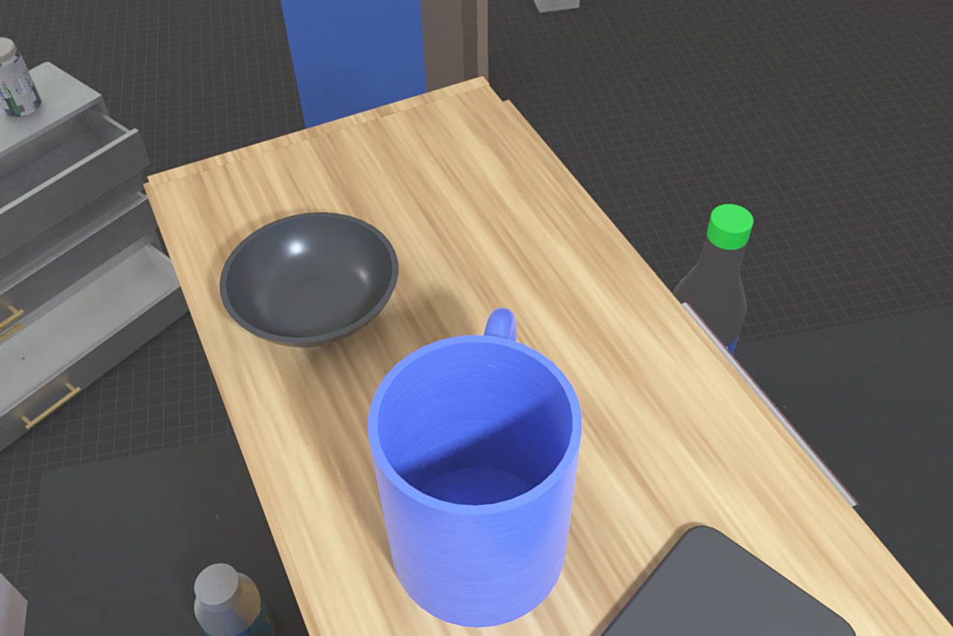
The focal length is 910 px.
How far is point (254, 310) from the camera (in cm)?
42.7
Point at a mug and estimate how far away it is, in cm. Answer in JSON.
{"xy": [476, 453], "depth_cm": 36.8}
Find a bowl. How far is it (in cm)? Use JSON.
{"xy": [309, 279], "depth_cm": 44.6}
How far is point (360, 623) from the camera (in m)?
0.34
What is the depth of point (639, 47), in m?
2.85
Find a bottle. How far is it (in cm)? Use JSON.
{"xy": [230, 604], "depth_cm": 62.5}
